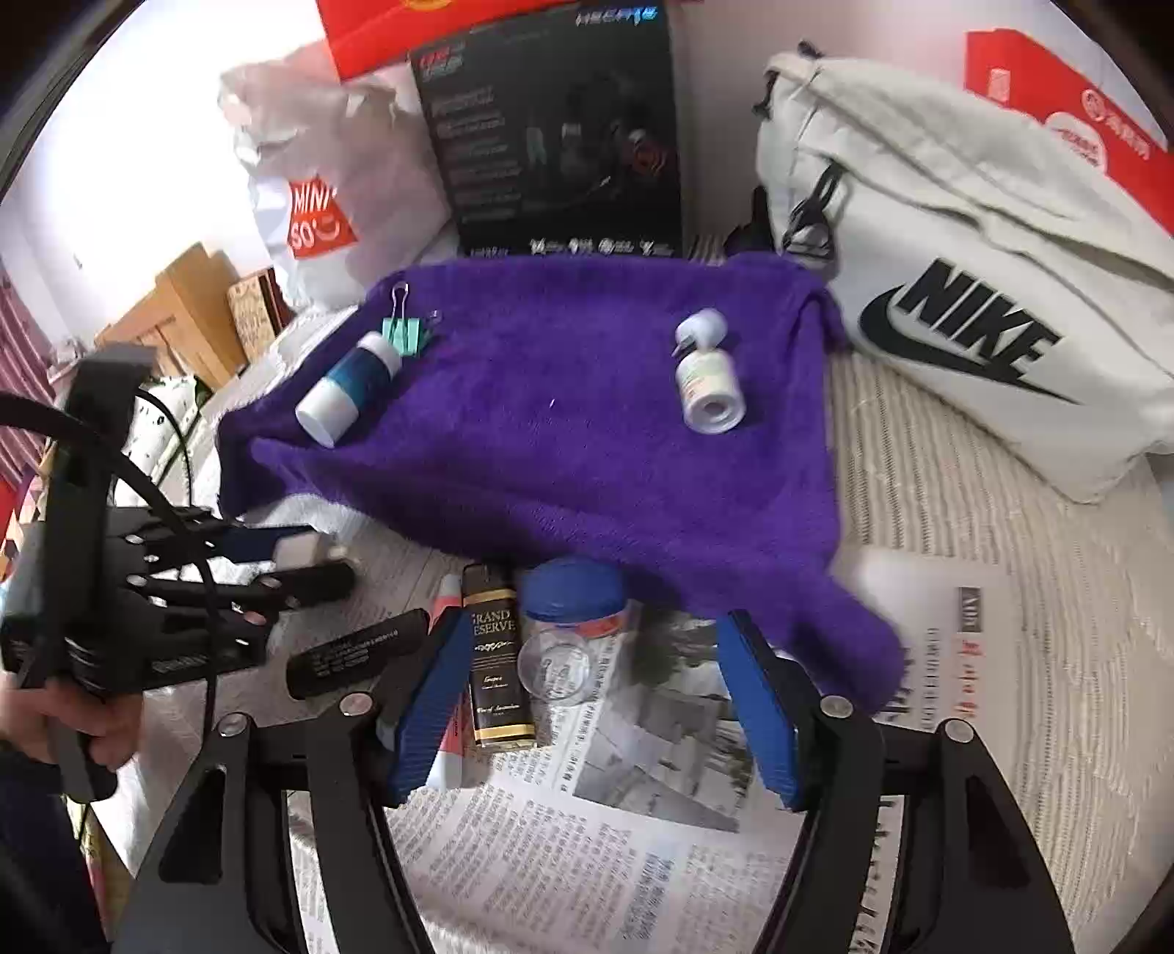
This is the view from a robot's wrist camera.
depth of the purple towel I'd estimate 9.3 inches.
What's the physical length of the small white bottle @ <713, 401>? I'd guess 1.6 inches.
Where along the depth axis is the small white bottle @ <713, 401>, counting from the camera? 8.0 inches from the camera.
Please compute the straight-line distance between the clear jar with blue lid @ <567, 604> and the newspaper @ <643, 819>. Straight line: 3.2 inches.
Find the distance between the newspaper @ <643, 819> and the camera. Roughly 5.0 inches from the viewpoint.
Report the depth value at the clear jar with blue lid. Around 5.7 inches.
